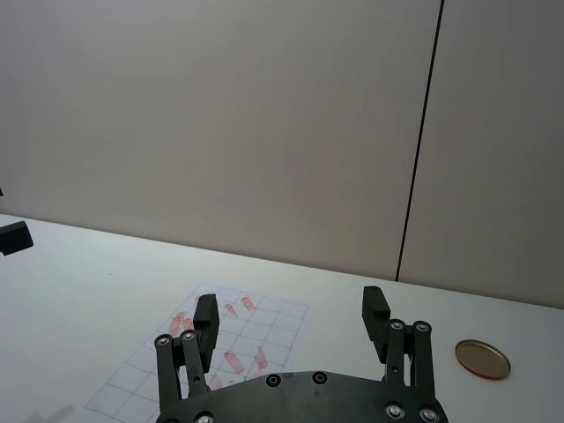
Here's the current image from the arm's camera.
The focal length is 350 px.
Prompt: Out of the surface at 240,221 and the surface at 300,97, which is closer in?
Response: The surface at 300,97

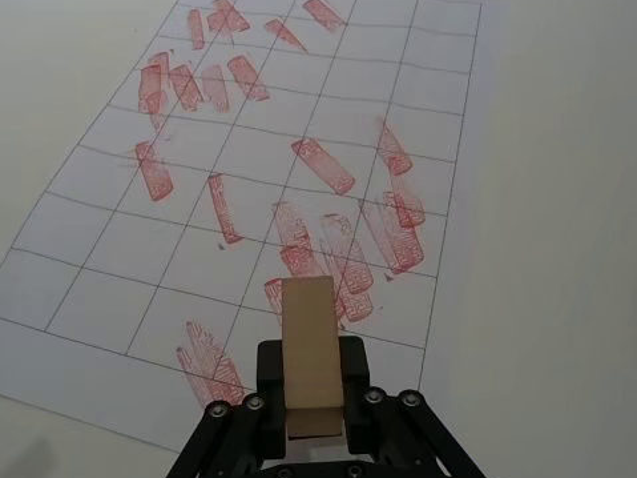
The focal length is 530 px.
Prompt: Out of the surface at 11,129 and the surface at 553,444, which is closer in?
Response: The surface at 553,444

